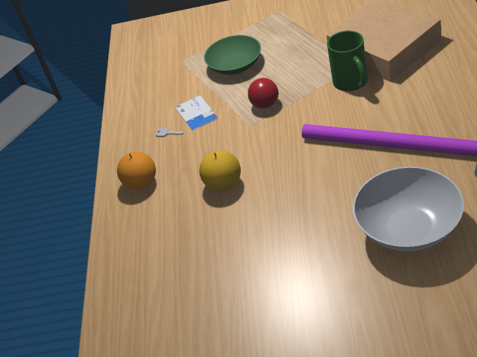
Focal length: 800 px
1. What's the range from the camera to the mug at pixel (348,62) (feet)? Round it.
5
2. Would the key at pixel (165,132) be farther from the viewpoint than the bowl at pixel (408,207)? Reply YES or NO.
YES.
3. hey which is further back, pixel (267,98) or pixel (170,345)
pixel (267,98)
